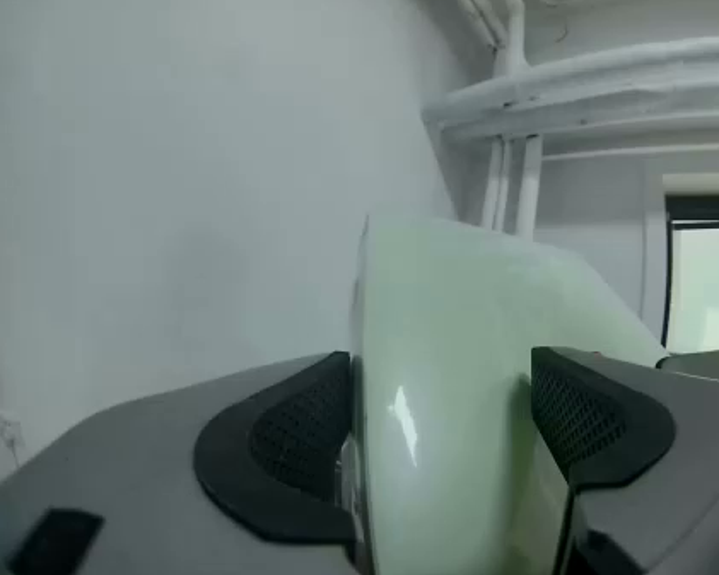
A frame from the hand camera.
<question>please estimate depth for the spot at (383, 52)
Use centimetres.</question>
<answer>87.2 cm</answer>
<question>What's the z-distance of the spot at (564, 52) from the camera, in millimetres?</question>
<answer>728 mm</answer>
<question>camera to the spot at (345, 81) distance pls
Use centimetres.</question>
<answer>83.6 cm</answer>
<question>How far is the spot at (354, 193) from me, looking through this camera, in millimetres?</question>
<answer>1000 mm</answer>
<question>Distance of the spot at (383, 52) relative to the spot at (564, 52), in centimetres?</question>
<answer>105.2 cm</answer>
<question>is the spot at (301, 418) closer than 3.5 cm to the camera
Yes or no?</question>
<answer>No</answer>
